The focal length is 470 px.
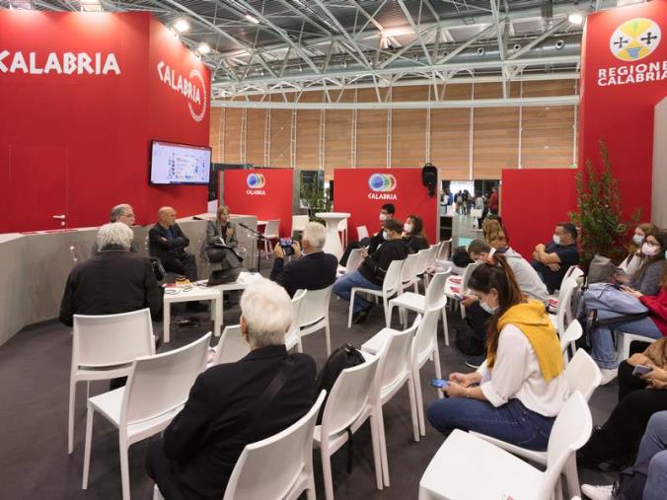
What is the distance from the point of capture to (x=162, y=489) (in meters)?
1.69

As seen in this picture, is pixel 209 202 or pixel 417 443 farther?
pixel 209 202

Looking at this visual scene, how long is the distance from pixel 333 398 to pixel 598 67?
6711 mm

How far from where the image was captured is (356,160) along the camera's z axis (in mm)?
16734

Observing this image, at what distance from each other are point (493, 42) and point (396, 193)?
14.5ft

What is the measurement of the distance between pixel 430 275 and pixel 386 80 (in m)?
8.18

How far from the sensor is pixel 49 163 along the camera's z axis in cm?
616

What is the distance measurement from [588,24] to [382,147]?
980 cm

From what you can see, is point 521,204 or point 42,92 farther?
point 521,204

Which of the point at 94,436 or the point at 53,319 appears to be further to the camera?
the point at 53,319

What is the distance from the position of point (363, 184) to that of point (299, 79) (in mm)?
4375

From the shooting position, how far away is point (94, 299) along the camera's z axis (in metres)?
3.14

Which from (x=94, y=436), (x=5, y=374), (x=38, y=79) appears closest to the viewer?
(x=94, y=436)

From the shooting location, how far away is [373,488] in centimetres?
250

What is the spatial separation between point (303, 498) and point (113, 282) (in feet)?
6.11

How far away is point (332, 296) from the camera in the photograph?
23.2ft

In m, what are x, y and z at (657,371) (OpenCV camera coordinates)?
(1.76, 0.66, 2.54)

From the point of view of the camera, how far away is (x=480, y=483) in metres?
1.77

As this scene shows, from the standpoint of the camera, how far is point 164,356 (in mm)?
2160

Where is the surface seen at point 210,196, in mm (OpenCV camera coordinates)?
(-3206, -1390, 12234)

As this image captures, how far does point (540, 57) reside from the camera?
33.2 feet

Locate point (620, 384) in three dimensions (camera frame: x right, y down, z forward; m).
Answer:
(1.81, 0.85, 2.96)

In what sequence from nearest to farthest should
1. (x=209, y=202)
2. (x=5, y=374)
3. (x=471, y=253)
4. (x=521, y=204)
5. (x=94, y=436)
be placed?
(x=94, y=436), (x=5, y=374), (x=471, y=253), (x=521, y=204), (x=209, y=202)
